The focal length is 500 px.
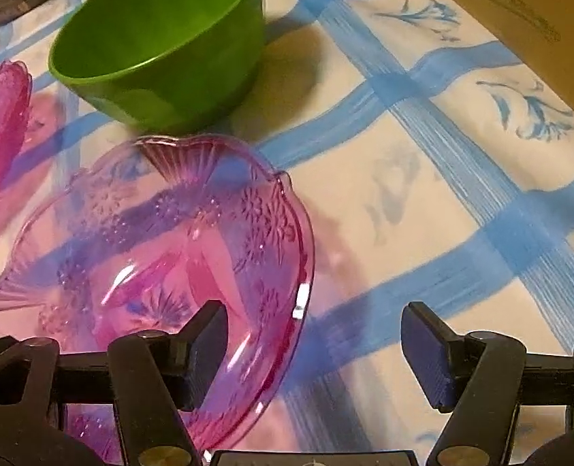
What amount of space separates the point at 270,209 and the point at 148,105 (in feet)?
0.339

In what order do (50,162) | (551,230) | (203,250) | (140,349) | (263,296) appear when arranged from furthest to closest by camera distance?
(50,162) → (203,250) → (263,296) → (551,230) → (140,349)

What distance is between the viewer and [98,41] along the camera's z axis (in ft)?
1.077

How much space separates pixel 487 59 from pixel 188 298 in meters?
0.215

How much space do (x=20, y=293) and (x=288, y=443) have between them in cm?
16.7

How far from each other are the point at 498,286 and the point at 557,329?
0.106 feet

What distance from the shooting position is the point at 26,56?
1.601 ft

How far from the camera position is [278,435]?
202mm

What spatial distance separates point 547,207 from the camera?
0.209m

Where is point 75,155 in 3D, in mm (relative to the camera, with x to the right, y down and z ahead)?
(-155, -54, 348)

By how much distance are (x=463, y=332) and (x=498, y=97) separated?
0.131m

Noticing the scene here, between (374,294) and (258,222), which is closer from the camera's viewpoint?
(374,294)

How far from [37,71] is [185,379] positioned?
469 mm

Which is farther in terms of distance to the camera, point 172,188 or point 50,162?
point 50,162

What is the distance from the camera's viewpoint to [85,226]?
0.937ft

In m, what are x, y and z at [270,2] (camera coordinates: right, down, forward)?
(-0.014, -0.182, 0.375)

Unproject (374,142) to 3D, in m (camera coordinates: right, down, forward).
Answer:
(0.046, -0.048, 0.266)

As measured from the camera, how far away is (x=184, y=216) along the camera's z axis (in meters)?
0.280

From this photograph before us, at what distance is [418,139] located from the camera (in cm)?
25.6

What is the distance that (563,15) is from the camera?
0.656 ft

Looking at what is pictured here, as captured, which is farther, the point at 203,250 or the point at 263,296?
the point at 203,250

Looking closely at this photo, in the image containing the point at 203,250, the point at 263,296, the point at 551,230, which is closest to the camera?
the point at 551,230

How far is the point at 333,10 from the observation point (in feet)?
1.115
